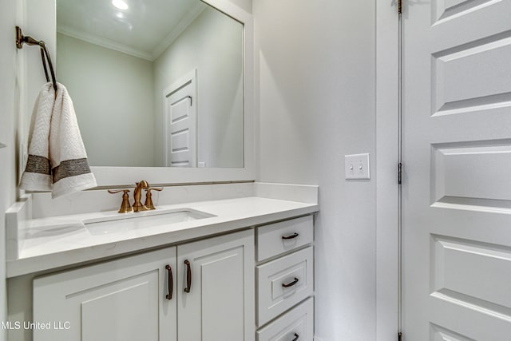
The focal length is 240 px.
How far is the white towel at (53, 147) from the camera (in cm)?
70.0
